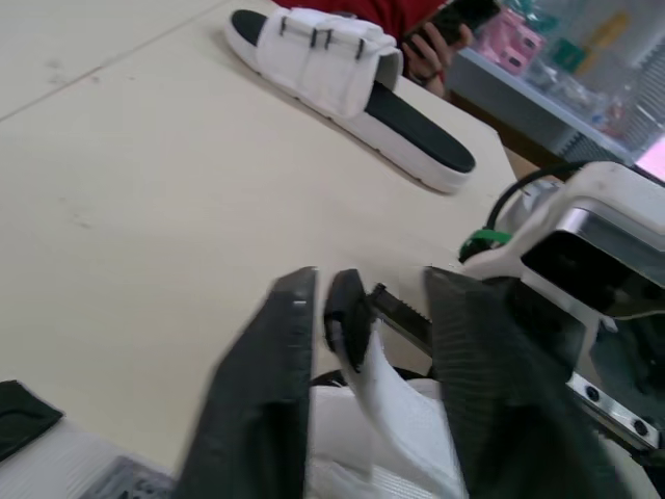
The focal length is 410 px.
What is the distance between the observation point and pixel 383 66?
0.39m

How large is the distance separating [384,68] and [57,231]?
1.060 feet

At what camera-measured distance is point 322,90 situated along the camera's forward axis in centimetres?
34.2

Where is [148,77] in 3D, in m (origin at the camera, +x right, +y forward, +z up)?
(-0.126, 0.275, 0.117)

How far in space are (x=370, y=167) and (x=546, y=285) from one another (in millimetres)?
198

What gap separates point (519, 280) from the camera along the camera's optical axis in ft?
0.56

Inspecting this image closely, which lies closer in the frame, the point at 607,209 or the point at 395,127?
the point at 607,209

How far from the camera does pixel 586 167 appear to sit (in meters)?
0.14

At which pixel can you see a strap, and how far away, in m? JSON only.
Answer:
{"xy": [324, 64], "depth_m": 0.334}

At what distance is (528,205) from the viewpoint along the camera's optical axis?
0.22 m

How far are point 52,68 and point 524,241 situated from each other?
271mm

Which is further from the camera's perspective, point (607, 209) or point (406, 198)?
point (406, 198)

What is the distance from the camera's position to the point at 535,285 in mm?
170

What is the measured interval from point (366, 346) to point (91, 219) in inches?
5.74

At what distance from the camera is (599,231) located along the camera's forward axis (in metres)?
0.12

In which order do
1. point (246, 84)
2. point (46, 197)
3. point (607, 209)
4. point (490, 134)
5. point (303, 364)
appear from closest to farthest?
1. point (303, 364)
2. point (607, 209)
3. point (46, 197)
4. point (246, 84)
5. point (490, 134)

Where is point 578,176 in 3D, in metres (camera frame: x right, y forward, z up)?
(0.082, 0.136, 0.025)

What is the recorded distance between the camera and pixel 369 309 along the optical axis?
97 mm
